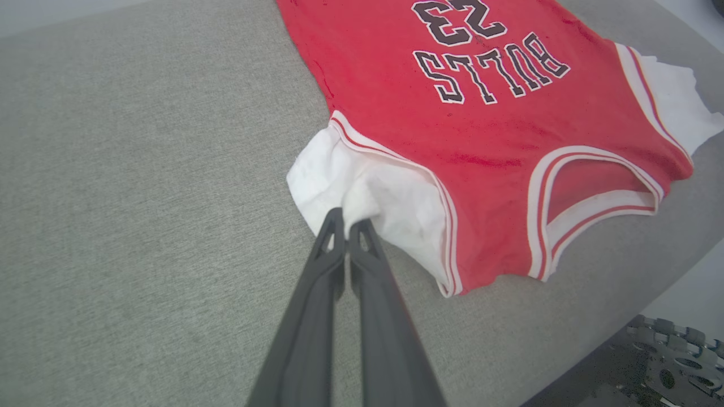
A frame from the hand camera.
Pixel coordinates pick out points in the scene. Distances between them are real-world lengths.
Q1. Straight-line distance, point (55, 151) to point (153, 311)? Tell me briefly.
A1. The straight-line distance between point (55, 151) and point (153, 311) is 15.4 cm.

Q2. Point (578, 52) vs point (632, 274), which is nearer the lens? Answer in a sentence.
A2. Looking at point (578, 52) and point (632, 274), the camera sits closer to point (632, 274).

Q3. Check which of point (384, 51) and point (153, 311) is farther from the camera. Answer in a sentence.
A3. Looking at point (384, 51) and point (153, 311), the one further back is point (384, 51).

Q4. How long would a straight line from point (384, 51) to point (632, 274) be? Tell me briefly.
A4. Straight-line distance, point (384, 51) to point (632, 274): 28.5 cm.

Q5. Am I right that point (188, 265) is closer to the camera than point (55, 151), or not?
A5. yes

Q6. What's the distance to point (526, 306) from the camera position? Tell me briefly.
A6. Looking through the camera, point (526, 306) is about 19.0 cm away.

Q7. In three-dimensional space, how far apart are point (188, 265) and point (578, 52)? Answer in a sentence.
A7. The actual distance between point (188, 265) and point (578, 52) is close to 42.9 cm.

